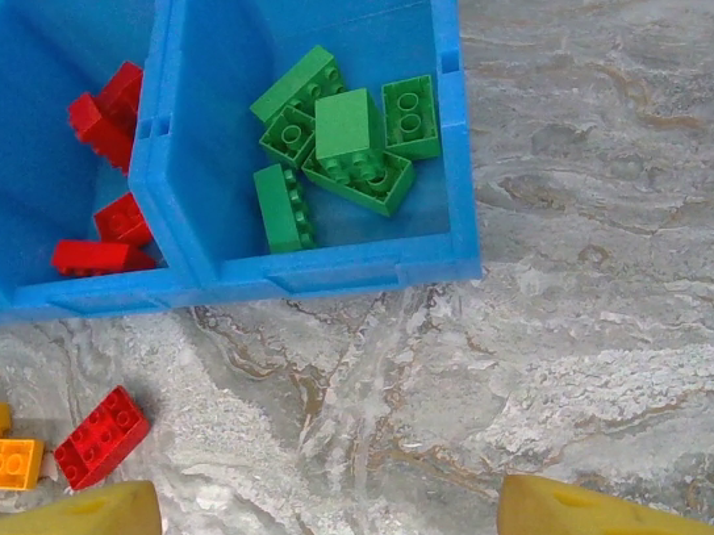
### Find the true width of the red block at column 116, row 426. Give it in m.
Around 0.04 metres

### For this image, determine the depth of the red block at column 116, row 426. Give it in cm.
Around 32 centimetres

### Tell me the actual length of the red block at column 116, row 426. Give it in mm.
Around 65 millimetres

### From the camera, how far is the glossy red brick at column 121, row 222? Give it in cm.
Around 37 centimetres

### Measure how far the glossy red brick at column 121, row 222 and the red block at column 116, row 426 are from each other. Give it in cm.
Around 14 centimetres

